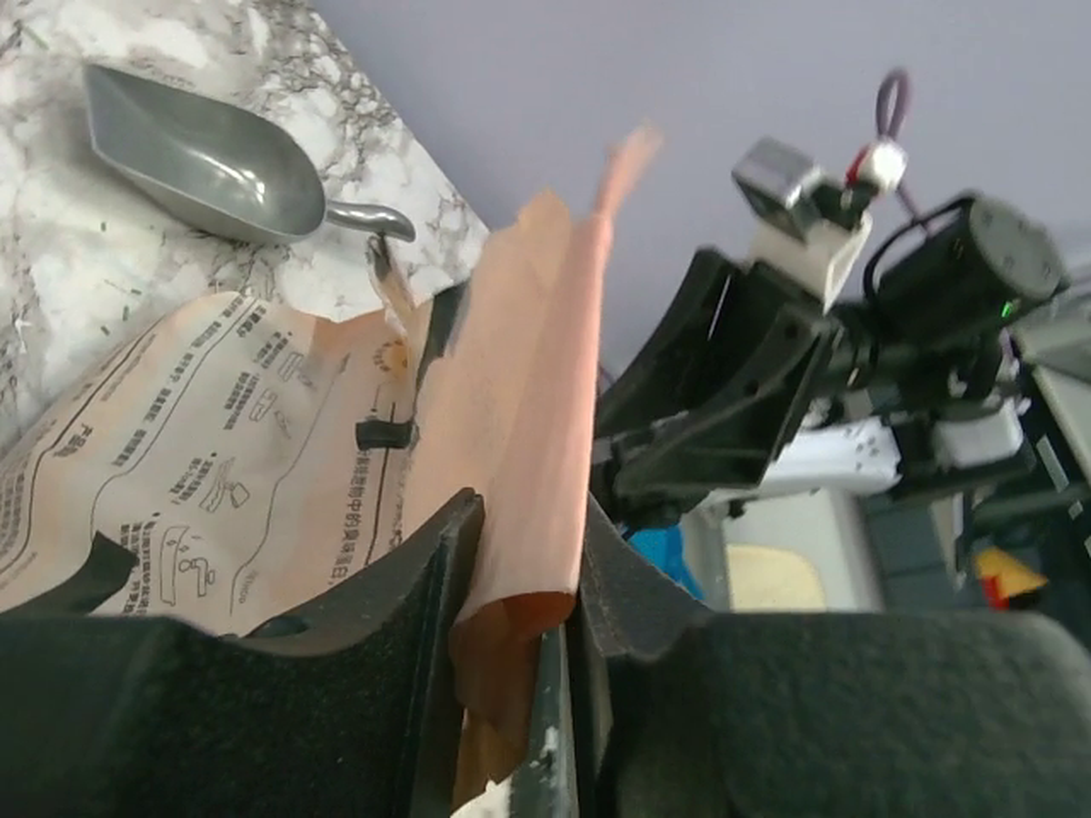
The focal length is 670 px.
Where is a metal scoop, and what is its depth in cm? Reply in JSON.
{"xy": [213, 162], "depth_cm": 40.6}
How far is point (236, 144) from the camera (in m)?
0.405
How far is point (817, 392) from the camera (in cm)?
35.7
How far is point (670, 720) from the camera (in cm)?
4.2
